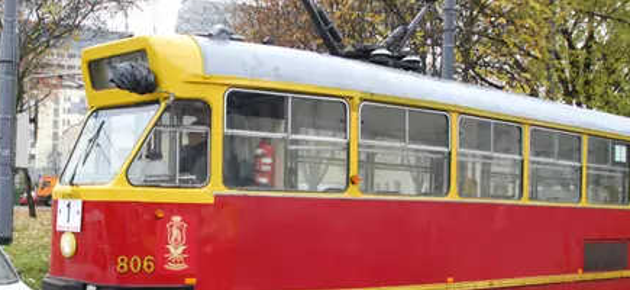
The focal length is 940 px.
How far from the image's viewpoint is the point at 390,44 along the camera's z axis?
13.4 m

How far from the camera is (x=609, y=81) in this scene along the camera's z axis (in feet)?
77.2

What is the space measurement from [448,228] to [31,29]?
74.6 feet

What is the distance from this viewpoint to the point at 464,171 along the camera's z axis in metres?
10.8

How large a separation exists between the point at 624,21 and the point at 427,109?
14480 millimetres

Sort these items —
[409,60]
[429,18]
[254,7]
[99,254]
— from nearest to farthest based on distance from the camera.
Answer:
[99,254]
[409,60]
[429,18]
[254,7]

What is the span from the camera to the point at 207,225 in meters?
8.30

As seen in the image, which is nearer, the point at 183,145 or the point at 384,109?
the point at 183,145

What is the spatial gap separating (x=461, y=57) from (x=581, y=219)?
1108 centimetres

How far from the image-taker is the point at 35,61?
3431cm

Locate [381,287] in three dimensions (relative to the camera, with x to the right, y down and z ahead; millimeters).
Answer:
(679, 1462, 9702)

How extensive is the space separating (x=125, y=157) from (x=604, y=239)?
7751 millimetres

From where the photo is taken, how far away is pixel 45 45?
98.5ft

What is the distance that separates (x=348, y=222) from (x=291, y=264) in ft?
2.70

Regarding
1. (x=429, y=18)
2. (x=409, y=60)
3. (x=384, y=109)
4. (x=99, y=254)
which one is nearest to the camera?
(x=99, y=254)

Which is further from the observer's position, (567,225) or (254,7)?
(254,7)

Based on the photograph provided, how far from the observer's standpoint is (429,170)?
34.1 ft

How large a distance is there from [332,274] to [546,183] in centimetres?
414

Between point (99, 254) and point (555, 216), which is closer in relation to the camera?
point (99, 254)

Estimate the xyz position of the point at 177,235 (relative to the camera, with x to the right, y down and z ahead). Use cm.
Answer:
(-120, 79, 813)

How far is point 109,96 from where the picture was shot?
355 inches

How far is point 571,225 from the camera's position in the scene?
12622 millimetres

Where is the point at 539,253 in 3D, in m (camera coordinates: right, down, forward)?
(2.78, 1.34, 11.96)
